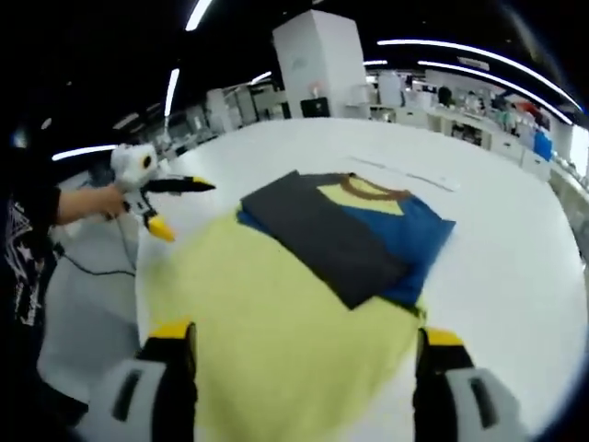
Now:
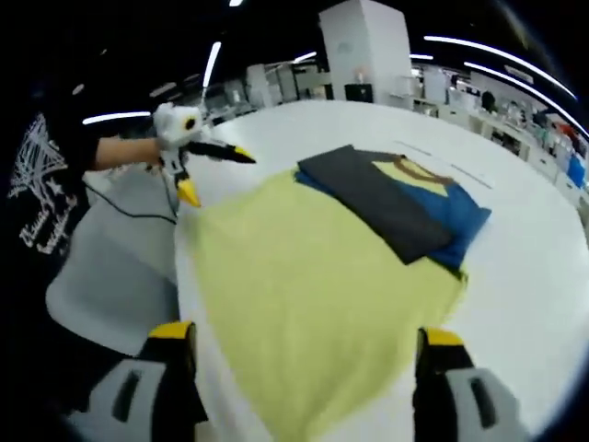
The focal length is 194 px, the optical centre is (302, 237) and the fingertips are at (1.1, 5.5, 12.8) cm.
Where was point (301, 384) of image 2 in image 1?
[258, 424]
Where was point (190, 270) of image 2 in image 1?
[149, 322]
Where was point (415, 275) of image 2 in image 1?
[362, 321]
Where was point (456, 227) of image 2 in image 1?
[412, 252]
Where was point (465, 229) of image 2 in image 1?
[424, 252]
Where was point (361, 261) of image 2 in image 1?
[300, 311]
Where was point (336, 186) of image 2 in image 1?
[276, 225]
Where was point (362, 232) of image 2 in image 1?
[303, 276]
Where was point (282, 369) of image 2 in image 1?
[239, 410]
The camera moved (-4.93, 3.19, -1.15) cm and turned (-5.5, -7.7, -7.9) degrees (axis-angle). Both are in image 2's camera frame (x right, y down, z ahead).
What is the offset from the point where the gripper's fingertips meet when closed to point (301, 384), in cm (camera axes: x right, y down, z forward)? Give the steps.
In image 1: (258, 424)
Lens distortion: too large to triangulate
Estimated depth ≈ 12.2 cm
Right of the camera ≈ -0.1 cm
Down from the camera ≈ 11.8 cm
From the fingertips = (right, down, depth) - fingertips = (-0.1, 11.8, 12.2) - (1.1, 5.5, 12.8) = (-1.2, 6.3, -0.6) cm
Between the fingers? no
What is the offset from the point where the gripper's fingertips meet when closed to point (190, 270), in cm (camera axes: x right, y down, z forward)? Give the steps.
In image 1: (149, 322)
Lens distortion: too large to triangulate
Estimated depth ≈ 23.0 cm
Right of the camera ≈ -15.4 cm
Down from the camera ≈ 4.5 cm
From the fingertips = (right, down, depth) - fingertips = (-15.4, 4.5, 23.0) - (1.1, 5.5, 12.8) = (-16.5, -1.0, 10.2) cm
Between the fingers? no
